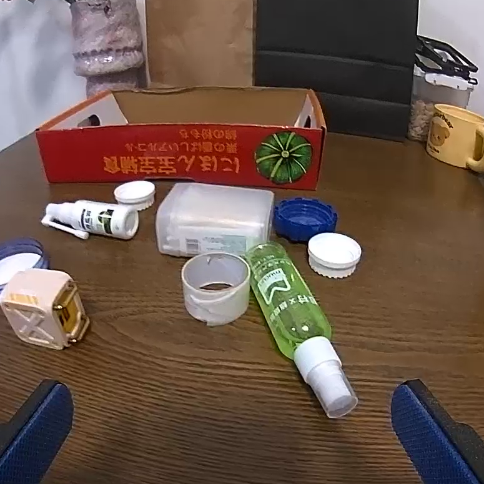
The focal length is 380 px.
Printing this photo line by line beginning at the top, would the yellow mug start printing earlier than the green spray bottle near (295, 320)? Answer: yes
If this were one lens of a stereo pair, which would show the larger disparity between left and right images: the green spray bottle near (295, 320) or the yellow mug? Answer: the green spray bottle
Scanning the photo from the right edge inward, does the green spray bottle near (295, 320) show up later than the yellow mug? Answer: yes
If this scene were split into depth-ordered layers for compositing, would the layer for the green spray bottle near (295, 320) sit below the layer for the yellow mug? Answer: no
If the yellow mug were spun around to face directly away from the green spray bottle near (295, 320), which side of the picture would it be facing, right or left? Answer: right
